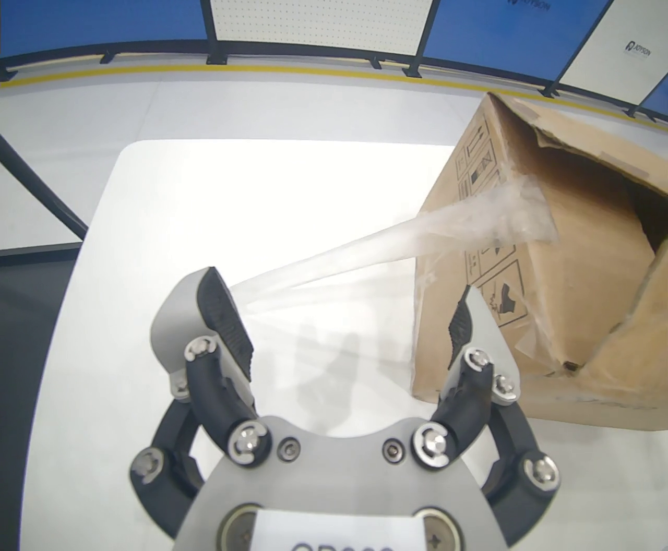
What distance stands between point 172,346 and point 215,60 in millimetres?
2374

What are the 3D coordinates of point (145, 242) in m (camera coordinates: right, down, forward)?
(-0.220, -0.037, 0.272)

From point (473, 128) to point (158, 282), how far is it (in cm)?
34.3

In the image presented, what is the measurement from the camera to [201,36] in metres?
1.571

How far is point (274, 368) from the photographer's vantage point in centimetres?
23.0

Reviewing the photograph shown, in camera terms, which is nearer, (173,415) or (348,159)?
(173,415)

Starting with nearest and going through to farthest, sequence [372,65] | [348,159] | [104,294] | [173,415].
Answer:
[173,415] → [104,294] → [348,159] → [372,65]

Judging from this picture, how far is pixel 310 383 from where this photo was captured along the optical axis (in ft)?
0.749

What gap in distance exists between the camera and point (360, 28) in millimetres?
1657

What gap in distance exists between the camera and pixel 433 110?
1.738 metres

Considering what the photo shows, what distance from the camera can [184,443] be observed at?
2.92 inches

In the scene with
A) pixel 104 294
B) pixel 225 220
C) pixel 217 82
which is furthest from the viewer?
pixel 217 82

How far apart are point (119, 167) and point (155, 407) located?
316 millimetres

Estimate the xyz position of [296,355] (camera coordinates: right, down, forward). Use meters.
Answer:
(-0.042, 0.076, 0.238)

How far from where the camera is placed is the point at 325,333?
25.2cm

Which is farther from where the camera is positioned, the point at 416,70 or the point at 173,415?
the point at 416,70

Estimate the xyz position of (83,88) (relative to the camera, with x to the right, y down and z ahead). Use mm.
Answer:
(-1564, -1133, 1356)

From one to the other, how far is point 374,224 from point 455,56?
7.948ft

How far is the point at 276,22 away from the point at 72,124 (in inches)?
54.76

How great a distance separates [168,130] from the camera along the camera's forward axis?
4.235ft

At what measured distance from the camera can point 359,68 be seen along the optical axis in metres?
1.863

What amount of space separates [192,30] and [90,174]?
1262 millimetres

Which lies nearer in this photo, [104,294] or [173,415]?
[173,415]
